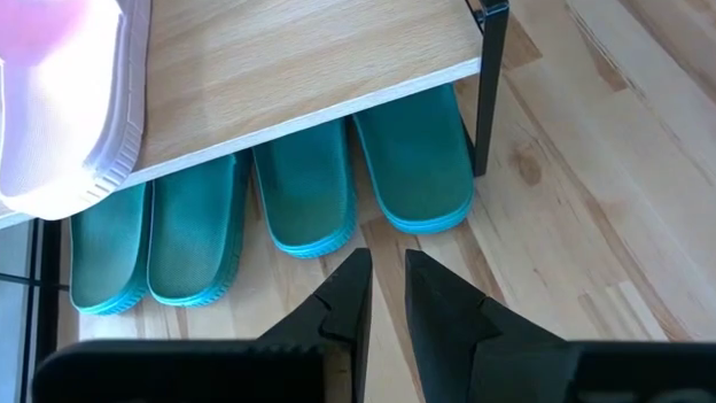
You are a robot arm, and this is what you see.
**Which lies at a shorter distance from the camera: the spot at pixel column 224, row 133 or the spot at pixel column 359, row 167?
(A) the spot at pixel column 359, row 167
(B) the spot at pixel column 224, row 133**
B

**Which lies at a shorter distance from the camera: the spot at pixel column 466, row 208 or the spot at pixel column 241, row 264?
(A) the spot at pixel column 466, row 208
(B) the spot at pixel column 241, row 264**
A

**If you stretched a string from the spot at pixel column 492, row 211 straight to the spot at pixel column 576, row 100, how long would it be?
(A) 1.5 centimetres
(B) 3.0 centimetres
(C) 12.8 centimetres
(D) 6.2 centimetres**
C

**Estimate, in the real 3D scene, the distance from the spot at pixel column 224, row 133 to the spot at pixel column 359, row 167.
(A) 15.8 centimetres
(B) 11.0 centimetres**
A

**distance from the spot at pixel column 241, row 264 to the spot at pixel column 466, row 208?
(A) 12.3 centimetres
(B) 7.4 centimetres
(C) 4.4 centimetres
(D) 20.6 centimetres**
D

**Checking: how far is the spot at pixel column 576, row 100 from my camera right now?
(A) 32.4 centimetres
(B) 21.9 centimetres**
A

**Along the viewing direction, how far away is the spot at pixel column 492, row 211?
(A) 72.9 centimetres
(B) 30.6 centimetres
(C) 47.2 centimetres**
B

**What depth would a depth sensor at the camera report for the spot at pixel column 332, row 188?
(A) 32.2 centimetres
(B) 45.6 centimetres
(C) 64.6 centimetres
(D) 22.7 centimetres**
A

